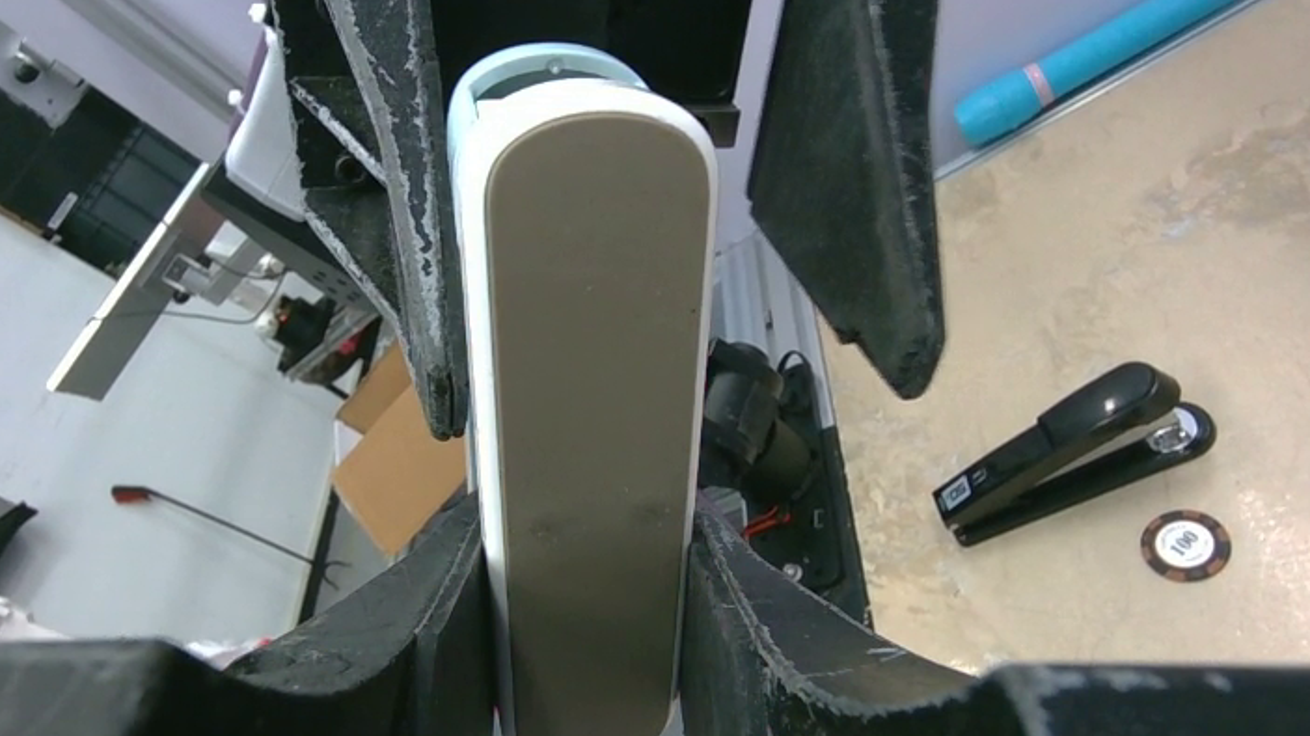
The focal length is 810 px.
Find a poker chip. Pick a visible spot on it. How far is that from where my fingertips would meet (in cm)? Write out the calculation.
Where the fingertips would meet: at (585, 546), depth ~ 14.8 cm
Poker chip: at (1187, 548), depth ~ 42.8 cm
Forward = object depth - fingertip depth = 42.8 - 14.8 = 28.0 cm
Right of the fingertips ~ 31.8 cm
Down from the fingertips ~ 5.2 cm
Straight-line distance = sqrt(forward**2 + right**2 + down**2) = sqrt(28.0**2 + 31.8**2 + 5.2**2) = 42.7 cm
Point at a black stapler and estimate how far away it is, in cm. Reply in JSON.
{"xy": [1122, 429], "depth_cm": 43.4}
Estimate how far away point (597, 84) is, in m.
0.09
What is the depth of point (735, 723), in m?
0.08
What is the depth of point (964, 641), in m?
0.49
